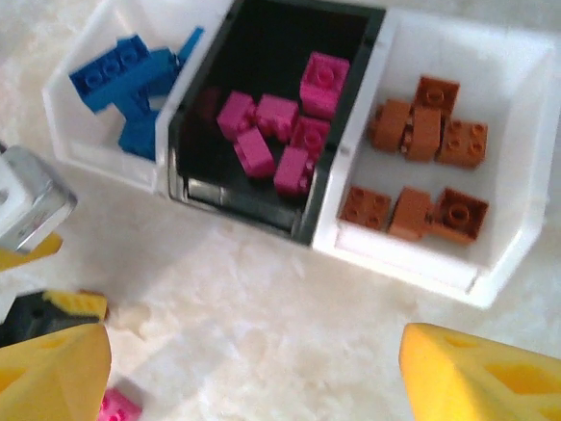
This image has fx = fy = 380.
Prompt: Toward which side of the frame must the white tray near 89,147 be moved to get to the black tray near 234,200? Say left or right.
Response: right

Prompt: Suppose the gripper extends 10 cm forward. Do the fingertips end up beyond the point level with the white tray near 89,147? True or false?
Response: false

